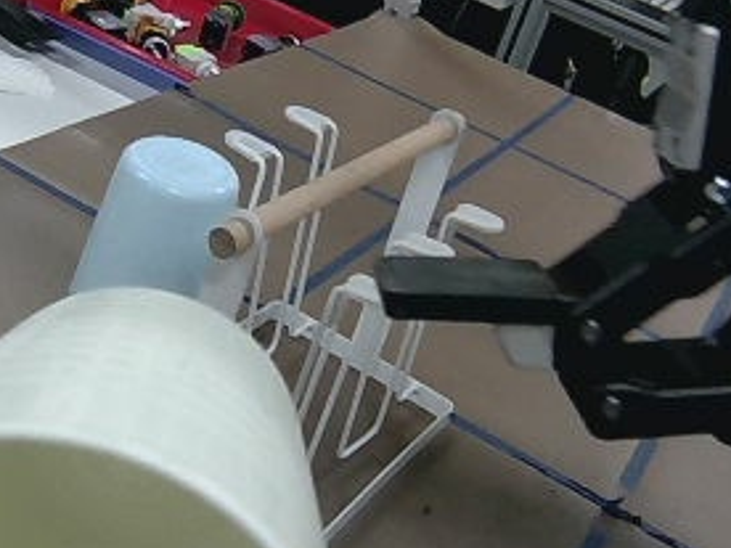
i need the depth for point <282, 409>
0.195 m
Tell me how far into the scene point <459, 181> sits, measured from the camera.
1.089 m
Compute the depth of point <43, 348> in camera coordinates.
0.176 m
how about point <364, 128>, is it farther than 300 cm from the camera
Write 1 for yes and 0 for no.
0
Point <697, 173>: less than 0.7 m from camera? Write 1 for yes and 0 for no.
1
